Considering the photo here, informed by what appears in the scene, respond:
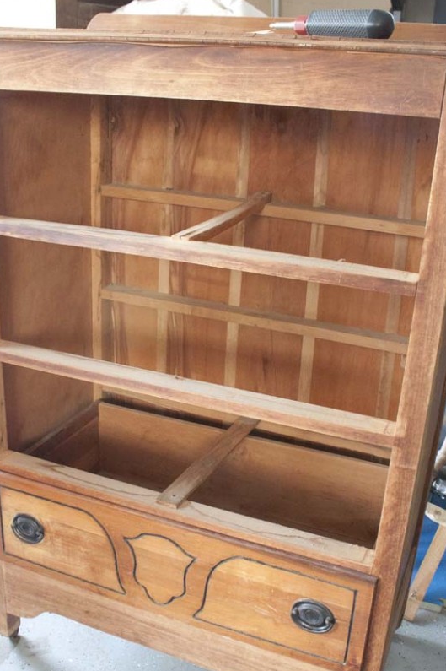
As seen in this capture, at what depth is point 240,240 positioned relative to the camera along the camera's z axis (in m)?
1.84

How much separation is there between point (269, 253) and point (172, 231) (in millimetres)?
654

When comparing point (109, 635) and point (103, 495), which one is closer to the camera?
point (103, 495)

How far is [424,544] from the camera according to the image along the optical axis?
7.53 feet

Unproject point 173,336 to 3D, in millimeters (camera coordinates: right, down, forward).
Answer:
(-139, 3, 2029)

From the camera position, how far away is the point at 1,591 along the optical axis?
5.77 feet

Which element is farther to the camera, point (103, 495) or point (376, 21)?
point (103, 495)

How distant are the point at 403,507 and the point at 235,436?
2.02ft

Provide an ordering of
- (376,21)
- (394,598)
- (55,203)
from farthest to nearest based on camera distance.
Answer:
(55,203)
(394,598)
(376,21)

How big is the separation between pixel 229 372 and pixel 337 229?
50 centimetres

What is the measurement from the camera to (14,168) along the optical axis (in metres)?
1.61

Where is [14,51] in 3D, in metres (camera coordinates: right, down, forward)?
(-0.38, -0.51, 1.33)

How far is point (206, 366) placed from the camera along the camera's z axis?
2.02m

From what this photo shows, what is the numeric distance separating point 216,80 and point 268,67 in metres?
0.09

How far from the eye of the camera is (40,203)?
1721mm

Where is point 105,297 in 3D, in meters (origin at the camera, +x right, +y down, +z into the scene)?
(-0.33, -0.11, 2.02)

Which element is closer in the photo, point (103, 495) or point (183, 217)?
point (103, 495)

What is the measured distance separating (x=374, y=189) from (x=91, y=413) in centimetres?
99

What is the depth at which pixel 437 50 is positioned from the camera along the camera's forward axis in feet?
3.47

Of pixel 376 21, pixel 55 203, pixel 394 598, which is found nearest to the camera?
pixel 376 21

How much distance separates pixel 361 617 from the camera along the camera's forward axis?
4.54 ft

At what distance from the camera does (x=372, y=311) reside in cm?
181

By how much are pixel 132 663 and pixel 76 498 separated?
51 centimetres
